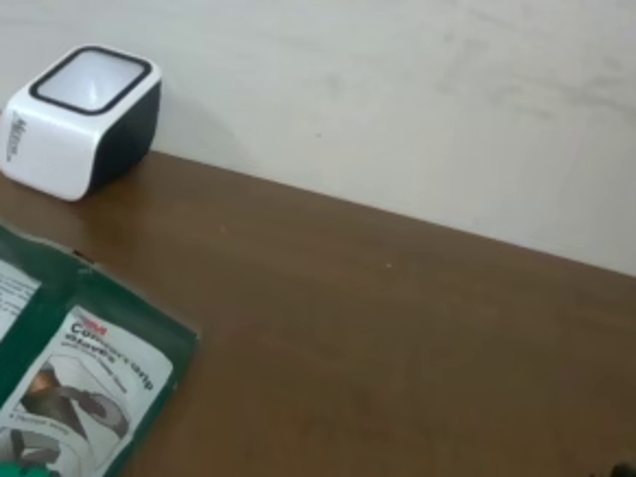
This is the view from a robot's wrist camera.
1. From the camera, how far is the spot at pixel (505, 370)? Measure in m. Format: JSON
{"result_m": 0.464}
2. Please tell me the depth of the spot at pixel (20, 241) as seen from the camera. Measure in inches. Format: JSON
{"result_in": 14.7}
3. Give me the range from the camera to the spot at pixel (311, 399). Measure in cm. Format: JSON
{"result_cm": 39.4}
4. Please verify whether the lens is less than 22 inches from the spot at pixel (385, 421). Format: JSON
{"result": true}
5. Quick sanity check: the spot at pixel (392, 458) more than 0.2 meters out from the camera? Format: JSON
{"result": true}
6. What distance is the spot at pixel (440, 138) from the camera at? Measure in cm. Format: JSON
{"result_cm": 61.5}
